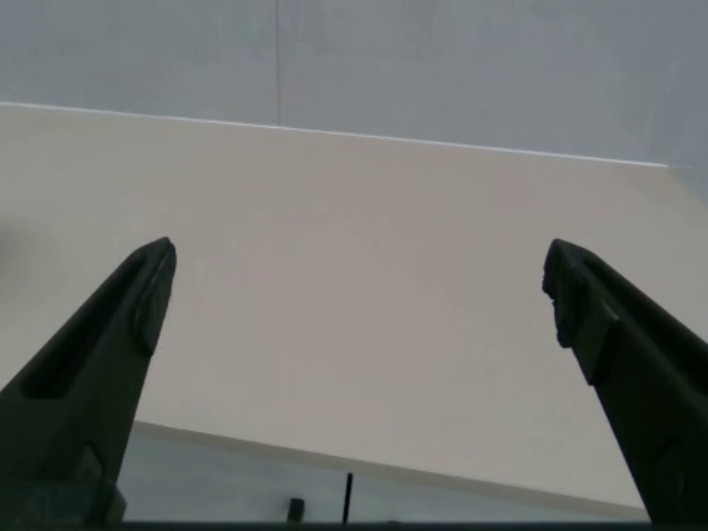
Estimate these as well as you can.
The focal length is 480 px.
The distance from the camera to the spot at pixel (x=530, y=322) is 16.2 in.
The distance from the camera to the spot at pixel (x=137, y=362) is 3.7 in.
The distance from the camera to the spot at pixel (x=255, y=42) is 28.6 in.
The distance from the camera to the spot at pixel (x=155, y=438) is 12.6 in.
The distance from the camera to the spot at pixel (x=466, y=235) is 20.5 in.
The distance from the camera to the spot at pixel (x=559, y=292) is 4.6 in.
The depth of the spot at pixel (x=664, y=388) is 3.1 in.
